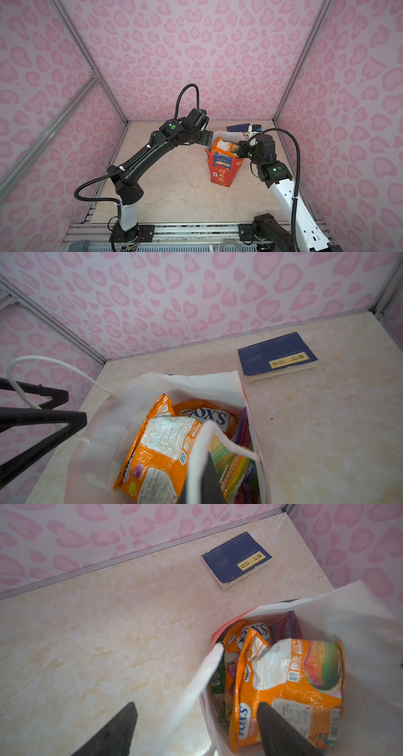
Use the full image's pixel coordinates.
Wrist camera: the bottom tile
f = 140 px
Prompt: My fingers need to get to the bag at (359, 613). Left or right, up or down, forward or back, by how much each in millimetres? Positive means right and up and forward.
Response: 182, 33, 83

